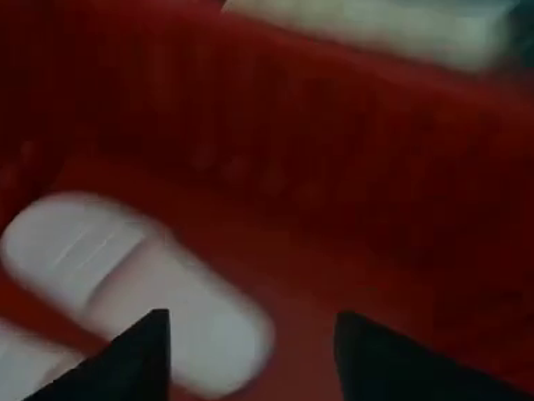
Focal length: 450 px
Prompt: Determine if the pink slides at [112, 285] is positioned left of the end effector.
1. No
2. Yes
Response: 2

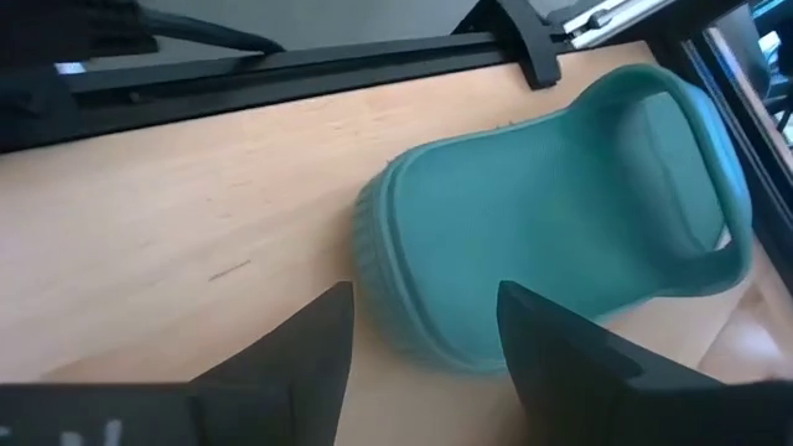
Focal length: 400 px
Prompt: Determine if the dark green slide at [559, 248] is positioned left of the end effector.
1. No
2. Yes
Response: 1

